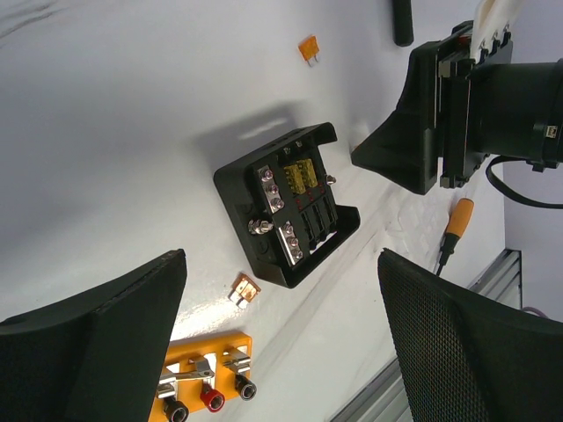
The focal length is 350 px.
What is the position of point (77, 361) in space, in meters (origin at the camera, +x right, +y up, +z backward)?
(-0.045, -0.033, -0.075)

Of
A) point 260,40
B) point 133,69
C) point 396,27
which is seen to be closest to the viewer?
point 133,69

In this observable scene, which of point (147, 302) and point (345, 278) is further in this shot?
point (345, 278)

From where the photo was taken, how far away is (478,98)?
0.688ft

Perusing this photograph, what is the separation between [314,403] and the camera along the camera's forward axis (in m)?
0.293

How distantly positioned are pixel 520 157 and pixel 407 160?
7.2 centimetres

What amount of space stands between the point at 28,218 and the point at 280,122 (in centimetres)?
16.5

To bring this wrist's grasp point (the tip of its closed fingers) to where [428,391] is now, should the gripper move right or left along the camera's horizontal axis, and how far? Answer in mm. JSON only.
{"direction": "right", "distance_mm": 49}

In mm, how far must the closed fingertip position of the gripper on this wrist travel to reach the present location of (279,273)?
73

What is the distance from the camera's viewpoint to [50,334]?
6.6 centimetres

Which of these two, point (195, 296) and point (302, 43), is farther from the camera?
point (302, 43)

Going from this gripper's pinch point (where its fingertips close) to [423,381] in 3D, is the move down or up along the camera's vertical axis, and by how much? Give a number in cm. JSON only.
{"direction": "down", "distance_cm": 3.3}

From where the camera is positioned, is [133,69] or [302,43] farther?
[302,43]

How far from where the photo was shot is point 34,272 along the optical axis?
0.517 ft

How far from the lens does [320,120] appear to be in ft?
0.924

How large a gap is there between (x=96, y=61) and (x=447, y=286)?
18.5cm

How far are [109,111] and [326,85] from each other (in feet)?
0.573

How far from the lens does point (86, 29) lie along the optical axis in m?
0.167

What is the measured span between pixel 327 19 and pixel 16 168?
0.246m

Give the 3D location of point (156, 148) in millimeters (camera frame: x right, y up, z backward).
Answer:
(-70, 36, -192)

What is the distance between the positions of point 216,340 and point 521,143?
22.1 centimetres

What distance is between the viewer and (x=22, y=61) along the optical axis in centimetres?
15.1

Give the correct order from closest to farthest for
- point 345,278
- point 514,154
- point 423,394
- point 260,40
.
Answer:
point 423,394 < point 514,154 < point 260,40 < point 345,278

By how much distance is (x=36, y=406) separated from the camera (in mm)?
66

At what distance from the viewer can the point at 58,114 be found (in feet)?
0.528

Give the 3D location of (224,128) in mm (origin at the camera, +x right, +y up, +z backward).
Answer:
(-37, 54, -222)

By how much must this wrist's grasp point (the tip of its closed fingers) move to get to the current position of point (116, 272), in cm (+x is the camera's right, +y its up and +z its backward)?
(-8.1, -1.4, -3.2)
